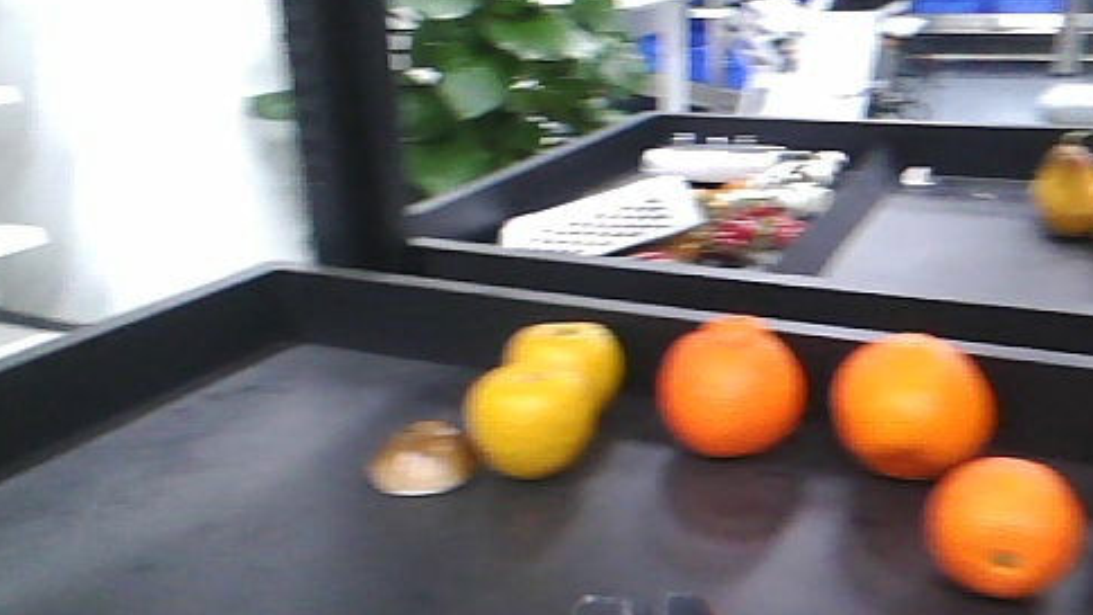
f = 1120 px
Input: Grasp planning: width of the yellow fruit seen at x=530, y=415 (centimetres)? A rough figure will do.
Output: 9
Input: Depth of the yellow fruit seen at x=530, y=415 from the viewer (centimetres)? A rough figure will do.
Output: 71
